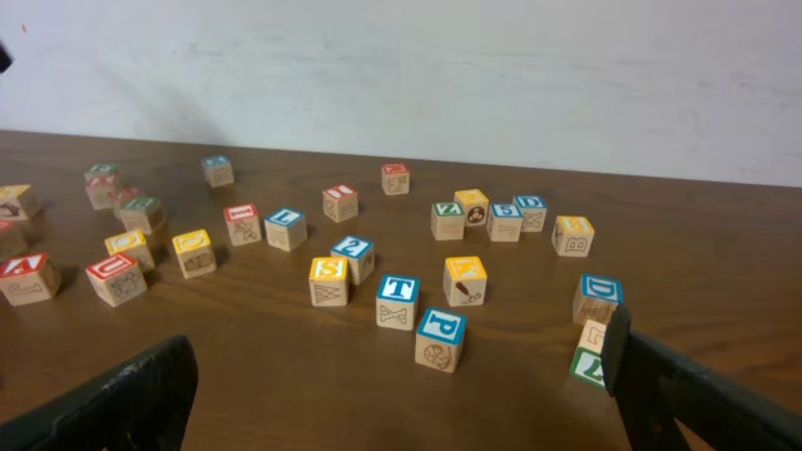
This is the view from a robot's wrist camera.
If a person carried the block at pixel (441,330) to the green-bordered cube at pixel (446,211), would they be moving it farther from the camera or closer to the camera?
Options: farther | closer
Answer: farther
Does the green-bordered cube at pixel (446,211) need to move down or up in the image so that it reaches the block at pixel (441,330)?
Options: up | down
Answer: down
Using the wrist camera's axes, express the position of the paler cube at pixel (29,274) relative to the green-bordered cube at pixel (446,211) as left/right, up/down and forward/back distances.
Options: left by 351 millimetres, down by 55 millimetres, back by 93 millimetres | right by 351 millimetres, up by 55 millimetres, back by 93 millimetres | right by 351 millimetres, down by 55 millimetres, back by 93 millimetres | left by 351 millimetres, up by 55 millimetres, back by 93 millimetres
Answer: left by 351 millimetres, down by 55 millimetres, back by 93 millimetres
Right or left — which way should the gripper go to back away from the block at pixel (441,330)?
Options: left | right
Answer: left
